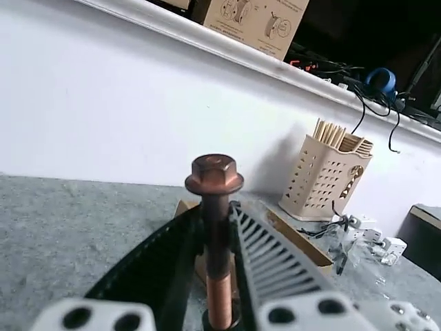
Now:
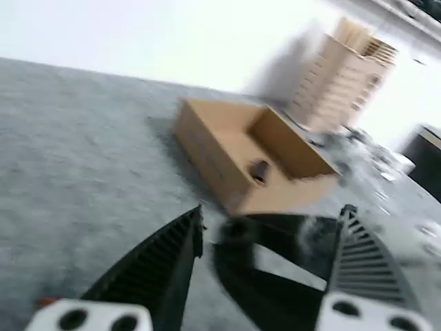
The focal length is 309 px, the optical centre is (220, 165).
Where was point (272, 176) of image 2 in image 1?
hidden
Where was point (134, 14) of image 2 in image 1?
[137, 131]
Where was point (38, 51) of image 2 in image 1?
[50, 167]
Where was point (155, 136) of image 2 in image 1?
hidden
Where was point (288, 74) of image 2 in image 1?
[278, 170]
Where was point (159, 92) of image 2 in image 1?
[158, 196]
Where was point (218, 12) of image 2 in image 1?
[210, 125]
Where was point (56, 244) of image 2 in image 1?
out of view
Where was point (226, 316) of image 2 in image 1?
out of view
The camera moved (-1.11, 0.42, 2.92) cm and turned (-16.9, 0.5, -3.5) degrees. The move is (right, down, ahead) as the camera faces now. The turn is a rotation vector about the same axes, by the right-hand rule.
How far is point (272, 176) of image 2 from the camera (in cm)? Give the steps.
Same point in image 1: hidden, so can't triangulate
Estimated depth: about 39.8 cm
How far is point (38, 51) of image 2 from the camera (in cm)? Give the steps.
Same point in image 1: (50, 167)
Lens distortion: small
Without the rotation = (50, 167) rotated by (16.9, -0.5, 3.5) degrees = (41, 62)
Disparity in y = 62 - 51 = 11 px
Pixels from centre = 62 - 165 = -103 px
Depth = (focal length * move down - pixels from centre * move ahead) / disparity = (309 * 0.42 - (-103) * 2.92) / 11 = (129.78 - (-300.76)) / 11 = 430.54 / 11 = 39.1 cm
